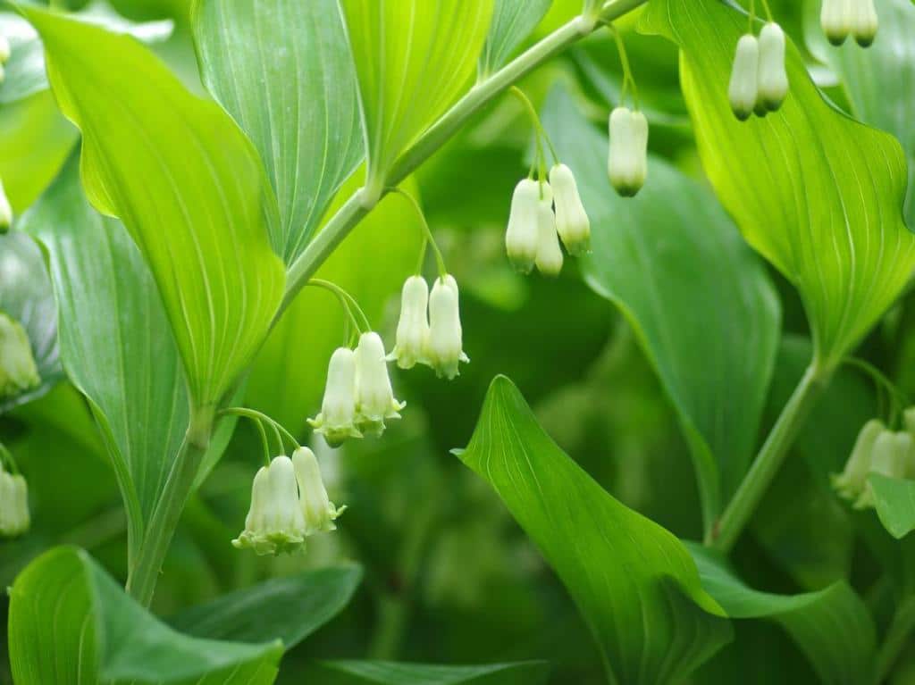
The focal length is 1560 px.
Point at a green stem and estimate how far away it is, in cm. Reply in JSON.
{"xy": [768, 460], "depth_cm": 33.1}
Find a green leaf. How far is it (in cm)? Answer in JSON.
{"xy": [679, 299], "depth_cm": 35.7}
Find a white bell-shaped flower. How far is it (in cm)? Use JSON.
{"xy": [373, 386], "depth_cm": 27.4}
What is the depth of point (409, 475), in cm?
47.7
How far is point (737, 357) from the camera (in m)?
0.358
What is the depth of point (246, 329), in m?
0.266
